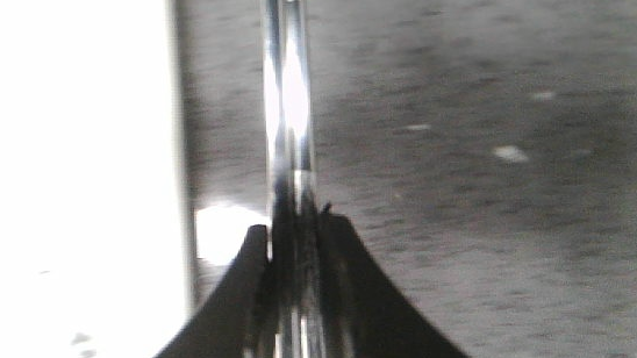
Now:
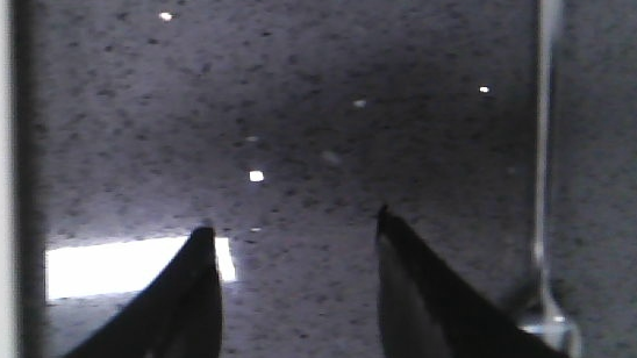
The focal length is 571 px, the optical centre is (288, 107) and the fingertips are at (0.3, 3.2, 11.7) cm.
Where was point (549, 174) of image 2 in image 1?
out of view
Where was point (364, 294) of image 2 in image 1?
[549, 308]
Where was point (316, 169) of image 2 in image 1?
[492, 165]
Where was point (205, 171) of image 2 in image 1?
[369, 158]
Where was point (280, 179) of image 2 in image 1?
[451, 173]
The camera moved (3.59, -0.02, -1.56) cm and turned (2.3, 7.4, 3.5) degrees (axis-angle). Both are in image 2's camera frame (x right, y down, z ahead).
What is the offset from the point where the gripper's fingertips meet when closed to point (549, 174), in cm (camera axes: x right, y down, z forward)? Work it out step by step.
Same point in image 1: out of view, so can't triangulate
Depth by eye ~ 21.6 cm
Right of the camera = (x - centre x) * depth / focal length = (549 - 288) * 21.6 / 571 = 9.9 cm
Down from the camera = (y - centre y) * depth / focal length = (174 - 107) * 21.6 / 571 = 2.5 cm
From the fingertips = (right, down, depth) - fingertips = (9.9, 2.5, 21.6) - (0.3, 3.2, 11.7) = (9.6, -0.7, 9.9) cm
Is that point where the fingertips would close? no
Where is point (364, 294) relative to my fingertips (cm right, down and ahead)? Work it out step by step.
Same point in image 1: (549, 308)
Lens distortion: small
With the camera's turn undone = (549, 308) rotated by (-2.3, -7.4, -3.5) degrees = (479, 310)
Shift in x = 479 - 364 = 115 px
Pixels from centre = 479 - 288 = 191 px
Depth = (focal length * move right - pixels from centre * move ahead) / shift = (571 * 3.59 - 191 * (-1.56)) / 115 = (2049.89 - (-297.96)) / 115 = 2347.85 / 115 = 20.4 cm
Right of the camera = (x - centre x) * depth / focal length = (364 - 288) * 20.4 / 571 = 2.7 cm
Down from the camera = (y - centre y) * depth / focal length = (294 - 107) * 20.4 / 571 = 6.7 cm
From the fingertips = (right, down, depth) - fingertips = (2.7, 6.7, 20.4) - (0.3, 3.2, 11.7) = (2.4, 3.5, 8.7) cm
Is that point where the fingertips would close? no
